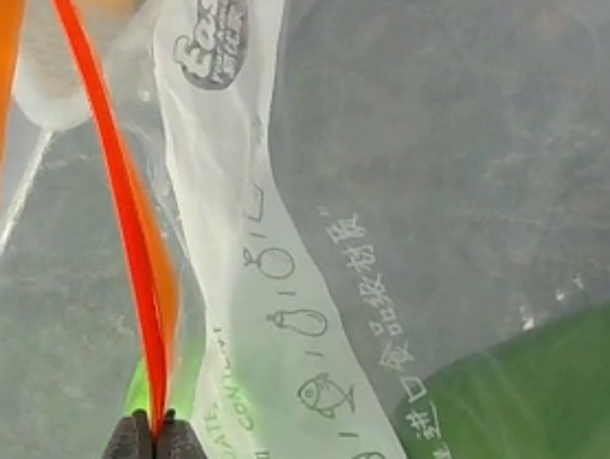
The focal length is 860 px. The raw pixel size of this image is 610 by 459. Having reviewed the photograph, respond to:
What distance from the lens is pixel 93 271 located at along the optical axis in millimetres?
473

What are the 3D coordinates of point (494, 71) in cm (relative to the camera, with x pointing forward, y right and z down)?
(35.8, 7.2, -6.1)

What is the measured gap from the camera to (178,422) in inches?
5.30

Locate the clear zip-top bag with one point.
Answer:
(503, 231)

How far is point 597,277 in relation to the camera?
0.31 metres

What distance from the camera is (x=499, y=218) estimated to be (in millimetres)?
340

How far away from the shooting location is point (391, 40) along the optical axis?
380 mm

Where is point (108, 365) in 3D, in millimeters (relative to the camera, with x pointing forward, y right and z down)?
(448, -105, 73)

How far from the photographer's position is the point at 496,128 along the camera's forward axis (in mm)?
351

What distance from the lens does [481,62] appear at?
362mm

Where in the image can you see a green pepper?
[558,440]

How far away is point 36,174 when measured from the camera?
1.725ft

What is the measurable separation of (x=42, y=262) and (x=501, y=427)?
0.34 metres
